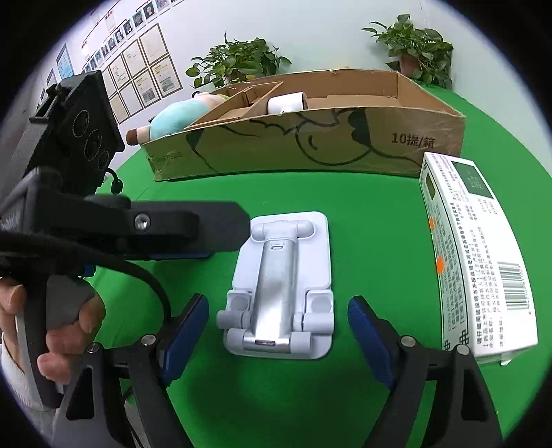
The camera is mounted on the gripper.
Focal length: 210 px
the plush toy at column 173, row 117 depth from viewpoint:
233 millimeters.
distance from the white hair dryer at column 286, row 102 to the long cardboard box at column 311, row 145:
130 millimeters.
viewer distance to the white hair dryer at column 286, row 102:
266 millimeters.
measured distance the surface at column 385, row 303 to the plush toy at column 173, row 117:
321 millimeters.
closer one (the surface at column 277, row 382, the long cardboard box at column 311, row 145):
The surface at column 277, row 382.
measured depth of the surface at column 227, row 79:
835 millimeters.
